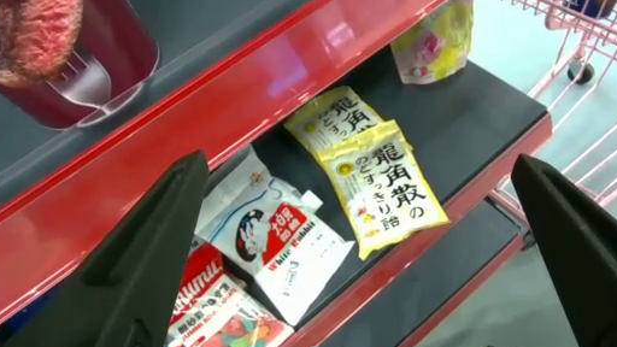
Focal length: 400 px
Checking point 5,107 against point 330,193, the one with less depth is point 5,107.
The scene depth at point 387,59 is 710 millimetres.
Point 562,63 appears at a camera distance of 1170 millimetres.
The distance between the lens and point 3,80 is 158 millimetres.
The camera is separated from point 497,228 by 908 millimetres.
Point 89,5 is at a depth of 150 millimetres.
Point 562,63 and point 387,59 are 793 millimetres apart.
Between point 3,80 and point 497,228, the distance is 951 millimetres.
